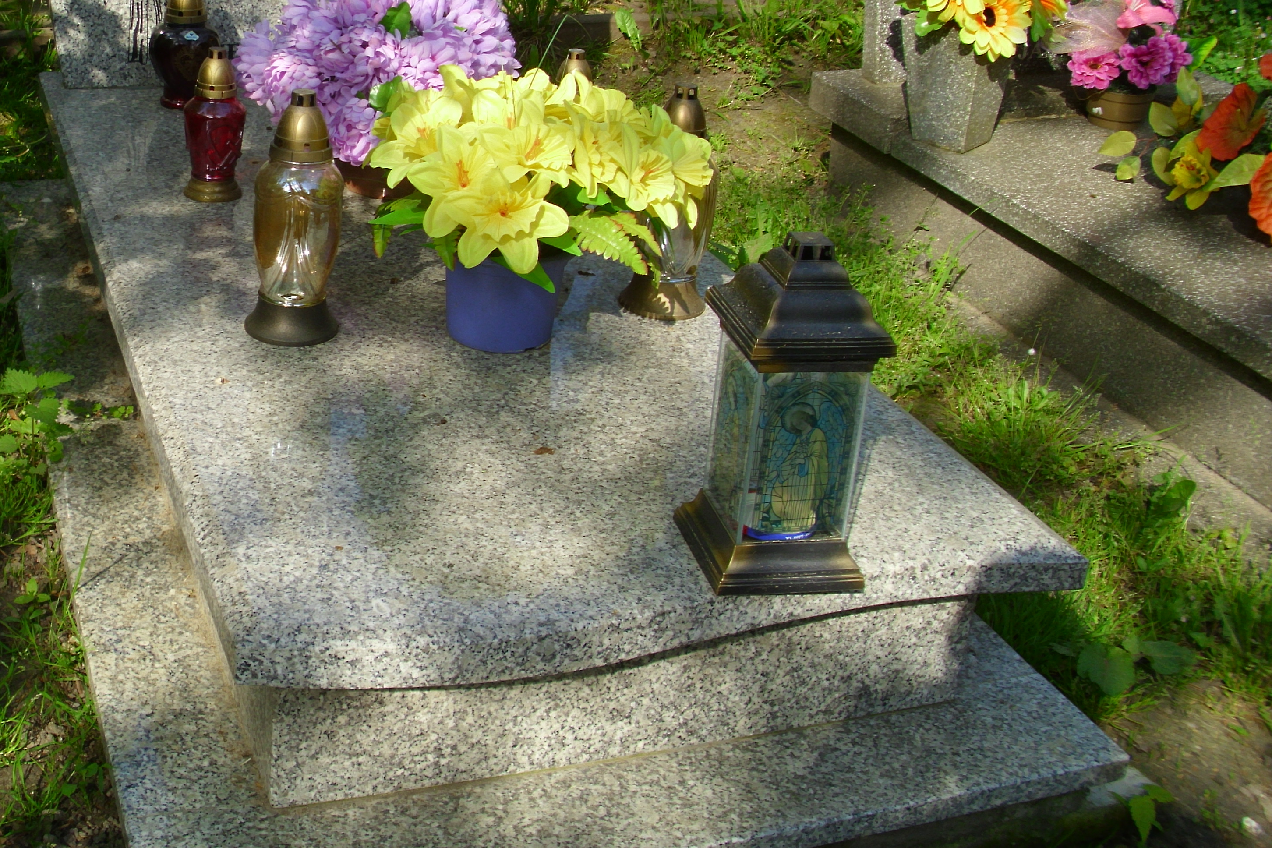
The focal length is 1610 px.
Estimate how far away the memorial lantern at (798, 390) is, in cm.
139.3
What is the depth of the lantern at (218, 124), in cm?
240.3
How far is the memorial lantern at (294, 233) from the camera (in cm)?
184.0
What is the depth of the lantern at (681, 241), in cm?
197.3
